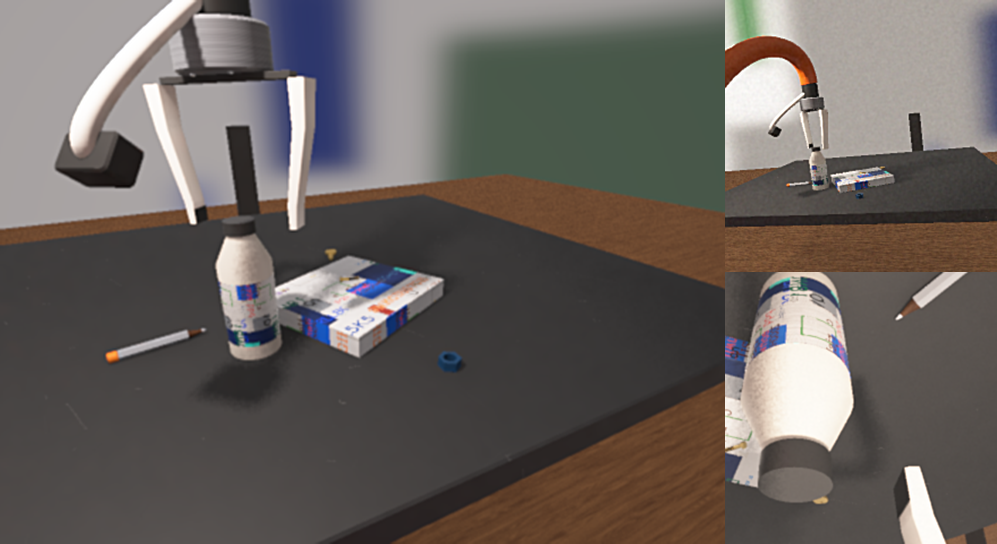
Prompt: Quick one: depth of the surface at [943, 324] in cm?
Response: 24.5 cm.

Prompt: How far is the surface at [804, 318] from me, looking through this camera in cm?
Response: 15.6 cm.

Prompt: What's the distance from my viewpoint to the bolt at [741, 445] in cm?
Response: 28.3 cm.

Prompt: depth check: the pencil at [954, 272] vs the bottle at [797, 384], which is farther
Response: The pencil.

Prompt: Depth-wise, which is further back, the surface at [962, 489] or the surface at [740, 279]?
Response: The surface at [962, 489].

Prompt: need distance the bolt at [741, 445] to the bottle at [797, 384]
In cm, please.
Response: 17.9 cm.

